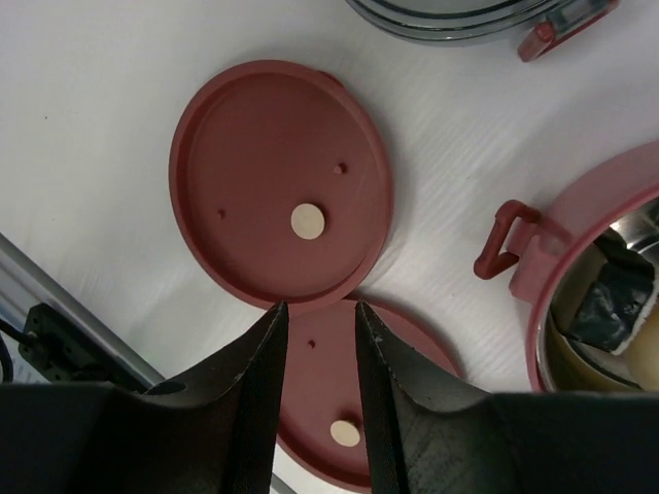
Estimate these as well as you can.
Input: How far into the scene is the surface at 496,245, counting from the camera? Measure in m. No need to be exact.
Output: Looks like 0.18 metres.
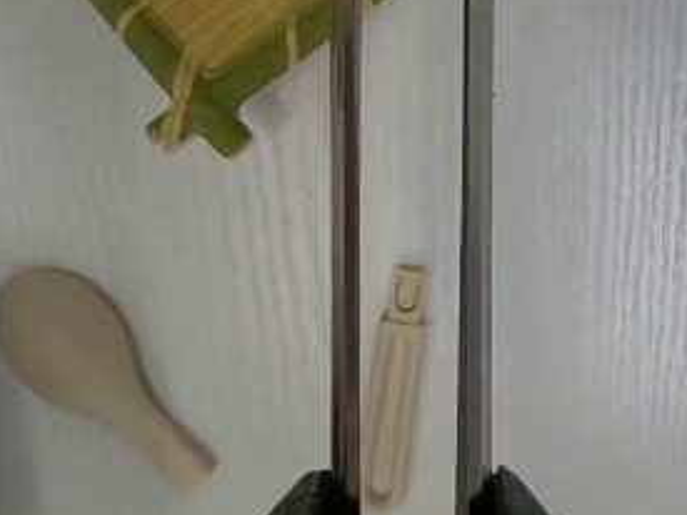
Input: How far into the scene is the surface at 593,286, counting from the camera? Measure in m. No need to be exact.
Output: Looks like 0.26 metres.
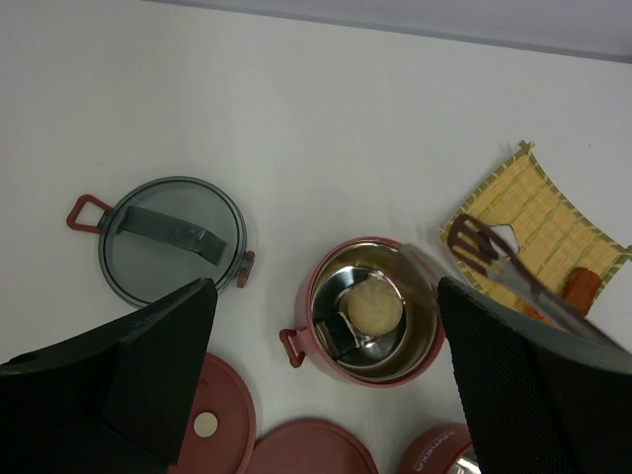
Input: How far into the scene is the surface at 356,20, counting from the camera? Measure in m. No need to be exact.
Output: Looks like 0.57 metres.
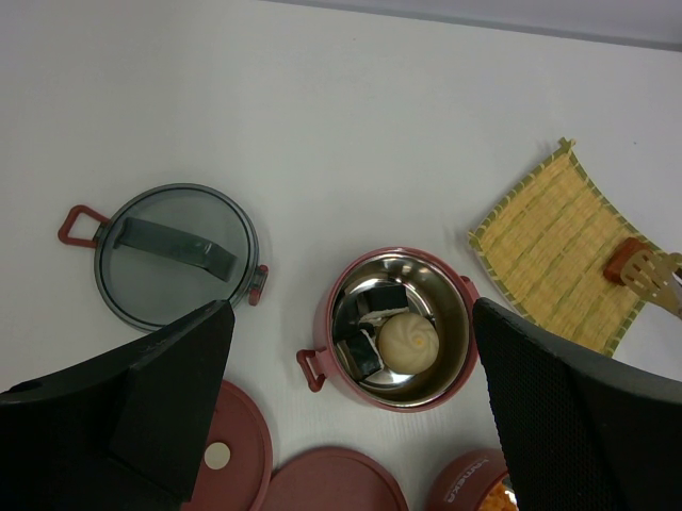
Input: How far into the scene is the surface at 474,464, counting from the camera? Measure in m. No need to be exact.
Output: Looks like 0.36 metres.
